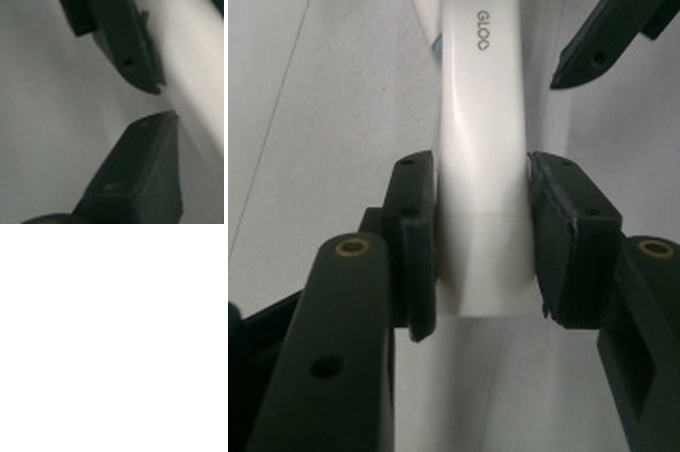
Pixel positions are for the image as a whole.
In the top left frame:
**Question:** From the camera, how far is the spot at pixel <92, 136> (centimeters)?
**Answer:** In camera coordinates, the spot at pixel <92, 136> has a depth of 14.7 cm.

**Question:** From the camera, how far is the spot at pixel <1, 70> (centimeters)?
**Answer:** In camera coordinates, the spot at pixel <1, 70> has a depth of 15.7 cm.

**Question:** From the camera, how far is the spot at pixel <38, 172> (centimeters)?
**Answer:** In camera coordinates, the spot at pixel <38, 172> has a depth of 14.3 cm.

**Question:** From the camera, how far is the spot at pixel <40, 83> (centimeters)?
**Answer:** In camera coordinates, the spot at pixel <40, 83> has a depth of 15.5 cm.

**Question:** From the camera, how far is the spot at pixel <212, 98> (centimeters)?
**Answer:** In camera coordinates, the spot at pixel <212, 98> has a depth of 10.5 cm.

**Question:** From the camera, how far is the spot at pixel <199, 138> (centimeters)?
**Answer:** In camera coordinates, the spot at pixel <199, 138> has a depth of 11.0 cm.

